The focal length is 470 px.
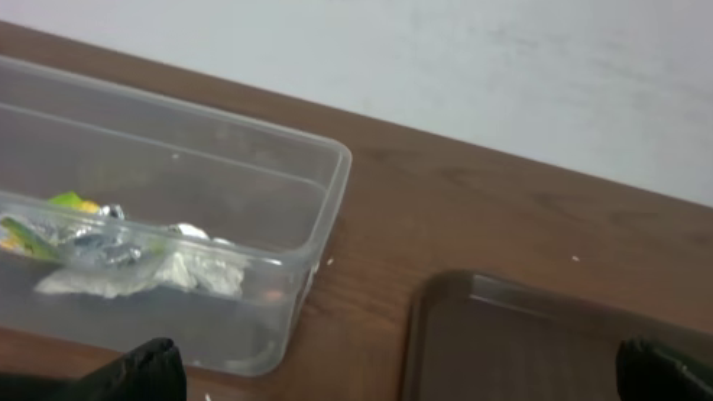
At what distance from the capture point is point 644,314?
385 millimetres

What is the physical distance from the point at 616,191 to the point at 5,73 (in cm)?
61.9

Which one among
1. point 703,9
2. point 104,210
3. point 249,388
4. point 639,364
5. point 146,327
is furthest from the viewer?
point 703,9

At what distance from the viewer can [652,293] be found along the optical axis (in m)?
0.413

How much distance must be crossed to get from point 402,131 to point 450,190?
13.0 cm

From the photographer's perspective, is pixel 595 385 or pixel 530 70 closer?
pixel 595 385

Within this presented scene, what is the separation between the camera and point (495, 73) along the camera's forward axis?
55.4cm

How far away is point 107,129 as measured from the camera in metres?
0.338

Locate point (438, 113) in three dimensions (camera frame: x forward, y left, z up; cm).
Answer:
(59.1, -10.6, 11.0)

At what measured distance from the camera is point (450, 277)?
373 millimetres

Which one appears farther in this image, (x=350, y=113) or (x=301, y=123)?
(x=350, y=113)

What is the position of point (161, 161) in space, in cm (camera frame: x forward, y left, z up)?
(34.7, 13.8, 2.8)

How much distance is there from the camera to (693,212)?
0.571m

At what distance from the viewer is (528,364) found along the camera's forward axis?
315 millimetres

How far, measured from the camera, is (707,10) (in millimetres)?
482

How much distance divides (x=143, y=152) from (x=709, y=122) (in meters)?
0.620

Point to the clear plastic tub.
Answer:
(311, 225)

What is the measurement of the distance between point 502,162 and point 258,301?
423 mm
